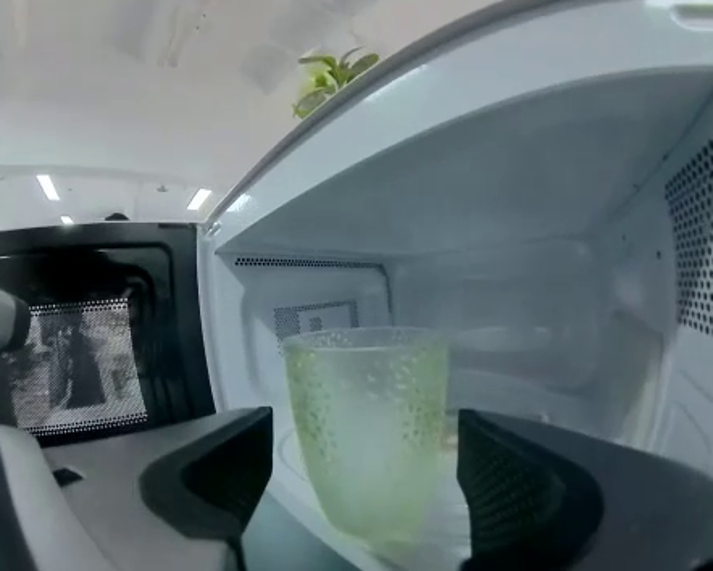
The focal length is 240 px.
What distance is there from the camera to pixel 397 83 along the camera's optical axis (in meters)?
0.066

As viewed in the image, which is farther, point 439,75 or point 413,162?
point 413,162

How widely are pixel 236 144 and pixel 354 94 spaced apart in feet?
9.980

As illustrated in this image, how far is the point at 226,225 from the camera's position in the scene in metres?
0.171

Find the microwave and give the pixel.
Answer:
[560, 179]

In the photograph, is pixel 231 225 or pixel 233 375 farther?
pixel 233 375

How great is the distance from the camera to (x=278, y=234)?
6.95 inches

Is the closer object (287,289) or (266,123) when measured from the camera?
(287,289)

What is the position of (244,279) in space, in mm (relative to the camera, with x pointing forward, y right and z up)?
(216, -104, 6)

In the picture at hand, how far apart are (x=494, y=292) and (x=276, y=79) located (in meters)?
3.422

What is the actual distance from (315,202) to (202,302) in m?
0.146

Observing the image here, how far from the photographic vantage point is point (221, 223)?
0.586ft

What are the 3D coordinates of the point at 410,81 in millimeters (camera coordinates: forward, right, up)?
(63, 16, 64)

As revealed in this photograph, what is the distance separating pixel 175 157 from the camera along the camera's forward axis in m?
1.921

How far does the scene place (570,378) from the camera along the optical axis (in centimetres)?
21.5

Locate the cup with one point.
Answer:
(366, 405)

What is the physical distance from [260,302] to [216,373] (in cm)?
7.9

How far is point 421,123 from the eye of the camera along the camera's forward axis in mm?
63

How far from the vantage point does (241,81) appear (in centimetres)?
226.4
